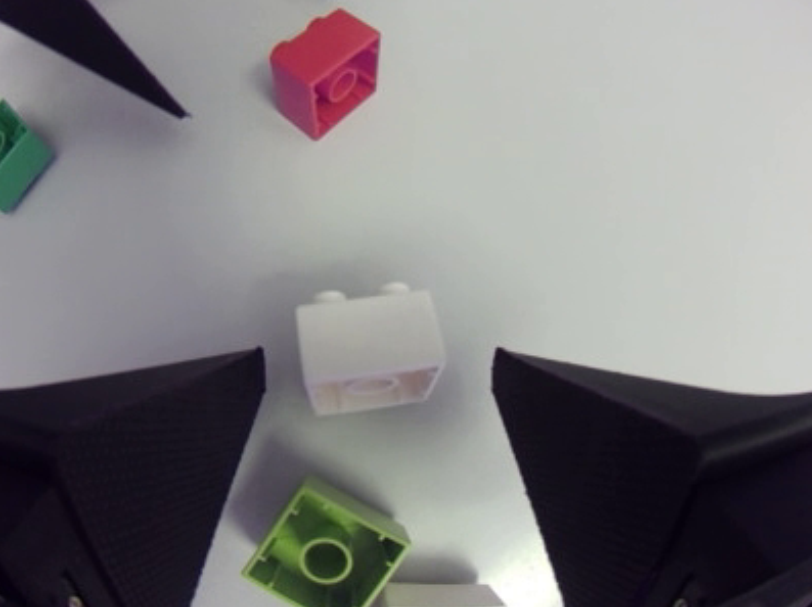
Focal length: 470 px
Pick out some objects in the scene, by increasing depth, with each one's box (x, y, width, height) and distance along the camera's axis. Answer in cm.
1. white toy brick: [297, 282, 147, 133]; 9.9 cm
2. red toy brick: [270, 8, 110, 131]; 13.1 cm

